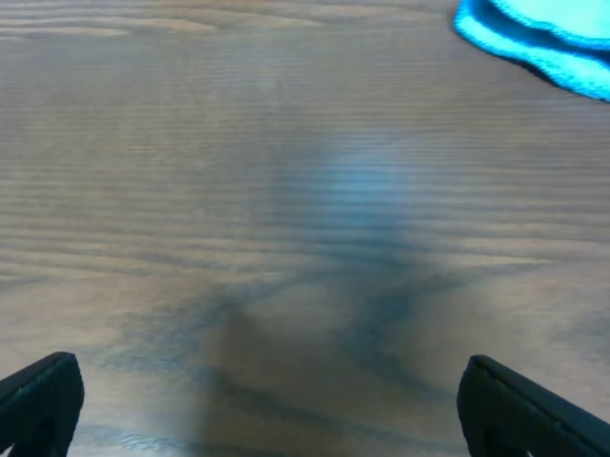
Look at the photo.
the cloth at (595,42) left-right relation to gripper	right
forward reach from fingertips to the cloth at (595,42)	0.204 metres
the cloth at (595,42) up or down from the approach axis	up
